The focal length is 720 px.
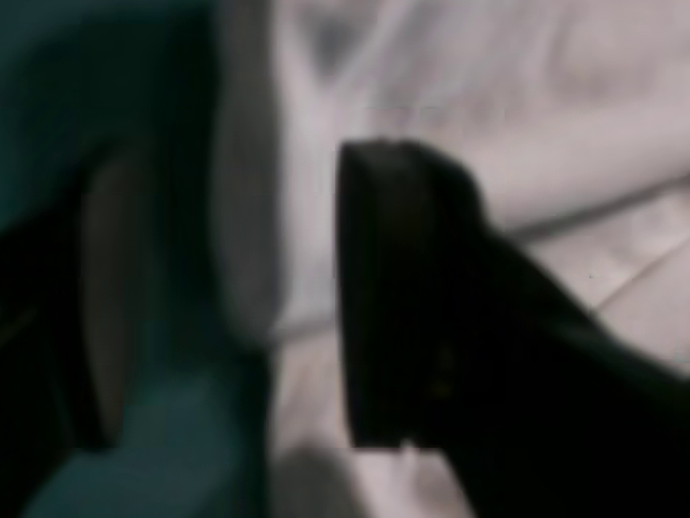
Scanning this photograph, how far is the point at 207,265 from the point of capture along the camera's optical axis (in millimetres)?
193

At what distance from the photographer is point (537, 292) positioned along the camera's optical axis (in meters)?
0.080

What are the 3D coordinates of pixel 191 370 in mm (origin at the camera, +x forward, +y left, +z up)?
(194, 43, -31)

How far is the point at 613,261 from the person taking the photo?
13.72 inches

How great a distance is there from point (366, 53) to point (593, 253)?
182 mm

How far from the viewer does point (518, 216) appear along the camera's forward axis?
0.888 ft

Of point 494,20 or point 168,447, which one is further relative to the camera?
point 494,20

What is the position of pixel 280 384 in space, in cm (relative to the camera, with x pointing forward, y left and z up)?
(20.7, 1.9, -3.6)

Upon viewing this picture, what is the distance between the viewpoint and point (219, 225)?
7.32 inches

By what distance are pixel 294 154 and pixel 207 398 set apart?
0.241 ft

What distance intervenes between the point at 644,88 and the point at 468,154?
0.116 m

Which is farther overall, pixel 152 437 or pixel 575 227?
pixel 575 227

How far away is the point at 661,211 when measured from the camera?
1.243 feet

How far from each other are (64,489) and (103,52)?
10.7 cm

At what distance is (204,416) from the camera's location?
0.653 ft

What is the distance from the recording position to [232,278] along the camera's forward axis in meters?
0.187

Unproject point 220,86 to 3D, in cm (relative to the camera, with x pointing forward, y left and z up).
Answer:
(18.6, 3.3, 4.5)

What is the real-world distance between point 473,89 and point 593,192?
0.258 feet

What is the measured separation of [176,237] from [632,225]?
0.816 ft

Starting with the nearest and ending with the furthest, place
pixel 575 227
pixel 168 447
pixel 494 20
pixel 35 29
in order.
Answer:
1. pixel 35 29
2. pixel 168 447
3. pixel 494 20
4. pixel 575 227

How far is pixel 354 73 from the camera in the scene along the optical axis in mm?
197

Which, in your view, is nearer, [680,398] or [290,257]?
[680,398]

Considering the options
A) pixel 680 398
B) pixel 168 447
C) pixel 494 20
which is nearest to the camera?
pixel 680 398
